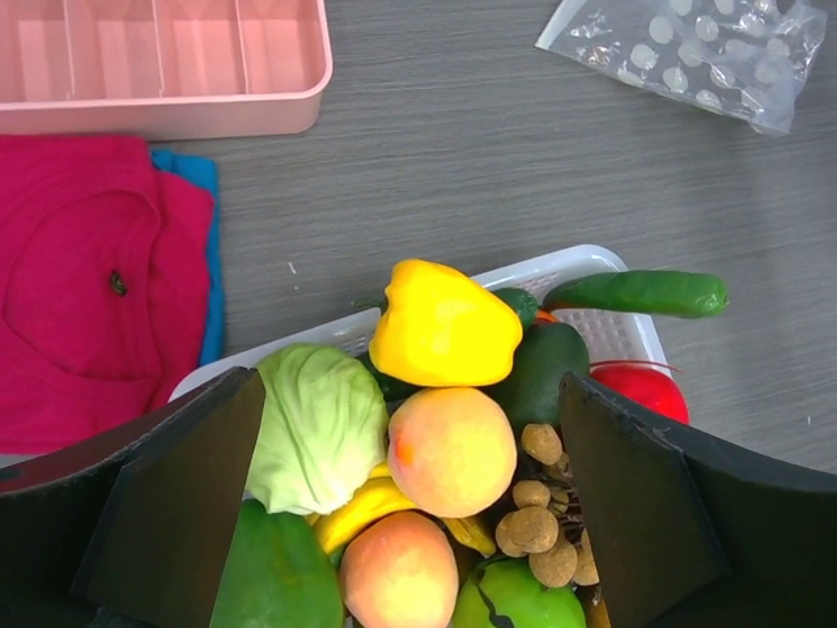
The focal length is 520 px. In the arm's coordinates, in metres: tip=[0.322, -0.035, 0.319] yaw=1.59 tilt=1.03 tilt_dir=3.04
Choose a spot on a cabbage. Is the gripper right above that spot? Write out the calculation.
Cabbage: pixel (323, 415)
Going straight down, the gripper lands at: (362, 384)
Error right in the image ≈ -0.021 m
Error up in the image ≈ -0.017 m
Image right, in the arm's axes = (cos(yaw), sin(yaw)) = (cos(1.59), sin(1.59)) = (-0.019, 1.000)
Image up, in the arm's axes = (-sin(yaw), cos(yaw)) = (-1.000, -0.019)
Move = error right * image right + error up * image up = -0.021 * (-0.019, 1.000) + (-0.017) * (-1.000, -0.019) = (0.017, -0.021) m
New position = tip + move = (0.322, -0.035) + (0.017, -0.021) = (0.339, -0.056) m
Length of the move = sqrt(0.017^2 + (-0.021)^2) = 0.027 m
Lined up (within 0.02 m)? 0.027 >= 0.02, so no
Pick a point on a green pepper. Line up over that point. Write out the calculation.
Green pepper: pixel (670, 293)
Going straight down, the gripper lands at: (362, 384)
Error right in the image ≈ 0.204 m
Error up in the image ≈ 0.060 m
Image right, in the arm's axes = (cos(yaw), sin(yaw)) = (cos(1.59), sin(1.59)) = (-0.019, 1.000)
Image up, in the arm's axes = (-sin(yaw), cos(yaw)) = (-1.000, -0.019)
Move = error right * image right + error up * image up = 0.204 * (-0.019, 1.000) + 0.060 * (-1.000, -0.019) = (-0.064, 0.203) m
New position = tip + move = (0.322, -0.035) + (-0.064, 0.203) = (0.258, 0.168) m
Length of the move = sqrt((-0.064)^2 + 0.203^2) = 0.213 m
Already lined up (within 0.02 m)? 0.213 >= 0.02, so no
